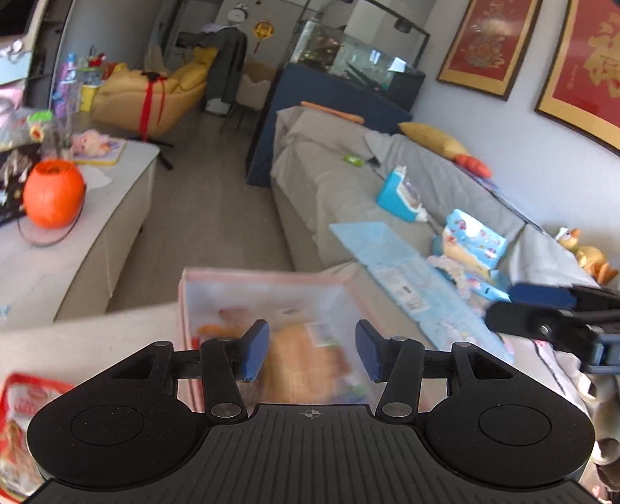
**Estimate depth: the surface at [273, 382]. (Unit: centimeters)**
23.0

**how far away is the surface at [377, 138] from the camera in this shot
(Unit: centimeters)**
169.4

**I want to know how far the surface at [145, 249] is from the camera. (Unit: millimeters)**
1063

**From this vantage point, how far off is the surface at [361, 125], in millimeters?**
1795

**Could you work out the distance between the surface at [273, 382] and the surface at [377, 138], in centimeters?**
175.1

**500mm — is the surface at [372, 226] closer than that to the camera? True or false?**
false

